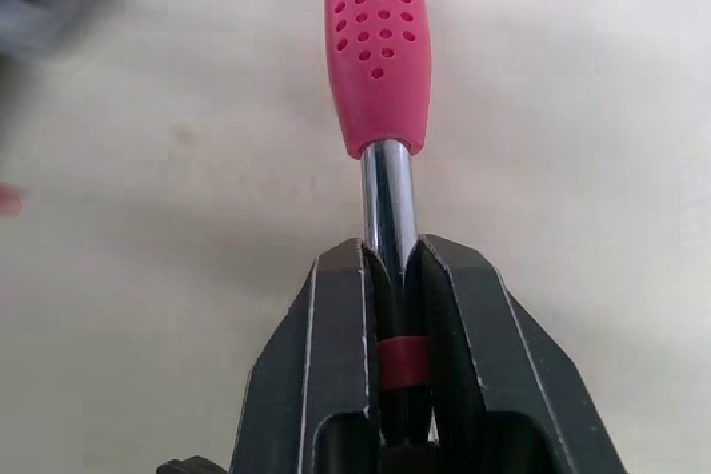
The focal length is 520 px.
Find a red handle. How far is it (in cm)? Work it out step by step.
Location: (379, 40)
Edges: (327, 31), (427, 27)
Apparent size = √((427 - 327)² + (31 - 27)²) = 100 px
Physical size ≈ 2.1 cm
Depth = focal length × physical size / apparent size = 520 × 2.1 / 100 = 10.9 cm
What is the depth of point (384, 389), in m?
0.075
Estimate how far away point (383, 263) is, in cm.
8.9
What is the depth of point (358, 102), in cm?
10.1
